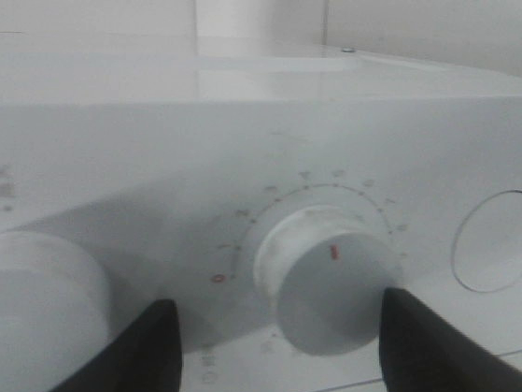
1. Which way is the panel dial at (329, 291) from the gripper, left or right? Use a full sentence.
Relative to the end effector, the panel dial at (329, 291) falls on the right.
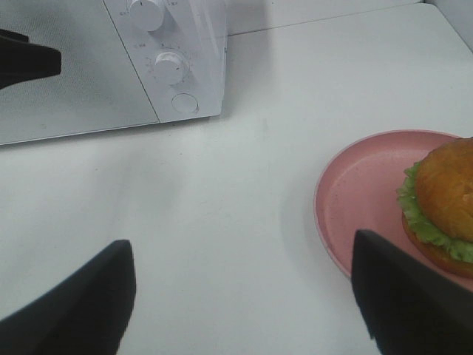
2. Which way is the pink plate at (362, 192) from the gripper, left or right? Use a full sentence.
Relative to the end effector, the pink plate at (362, 192) falls on the right.
